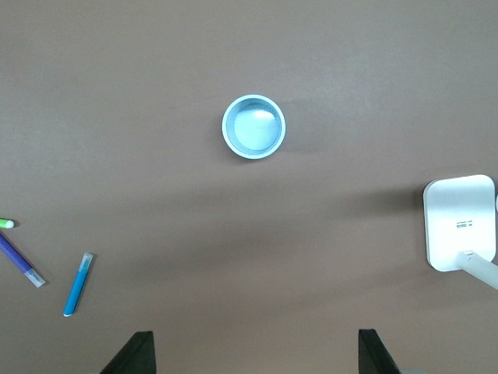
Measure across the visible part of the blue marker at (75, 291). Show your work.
Actual size ~ 12.9 cm
Edges: (67, 316), (89, 253)
Size in pixels = sqrt((89 - 67)**2 + (316 - 253)**2) = 67 px
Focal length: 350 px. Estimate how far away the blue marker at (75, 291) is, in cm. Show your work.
Depth = focal length * actual size / size in pixels = 350 * 12.9 / 67 = 67.4 cm
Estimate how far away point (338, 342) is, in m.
0.67
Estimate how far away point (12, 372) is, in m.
0.69
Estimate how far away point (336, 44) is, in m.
0.56
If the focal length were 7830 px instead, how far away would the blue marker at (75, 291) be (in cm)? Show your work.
Depth = focal length * actual size / size in pixels = 7830 * 12.9 / 67 = 1507.6 cm
